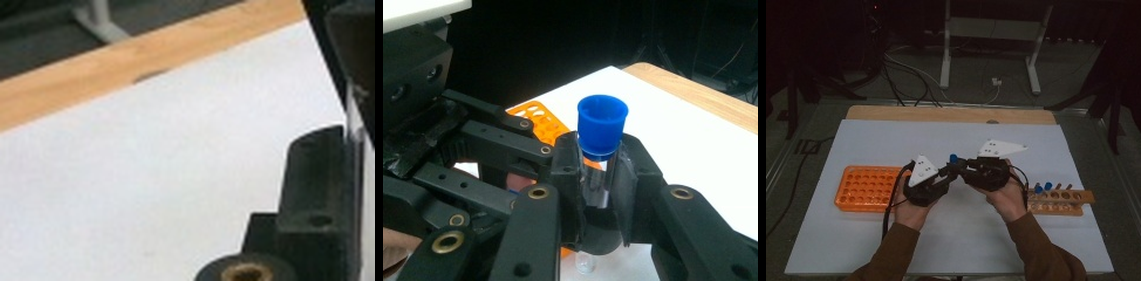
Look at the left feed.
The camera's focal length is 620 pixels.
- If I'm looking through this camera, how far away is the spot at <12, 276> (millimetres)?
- About 314 millimetres
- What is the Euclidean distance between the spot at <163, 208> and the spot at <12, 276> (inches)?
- About 3.1 inches
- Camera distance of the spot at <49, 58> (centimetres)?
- About 184.1 centimetres
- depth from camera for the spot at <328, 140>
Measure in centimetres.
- About 9.9 centimetres
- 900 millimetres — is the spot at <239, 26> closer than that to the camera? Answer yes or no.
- Yes
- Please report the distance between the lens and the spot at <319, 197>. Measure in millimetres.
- About 82 millimetres
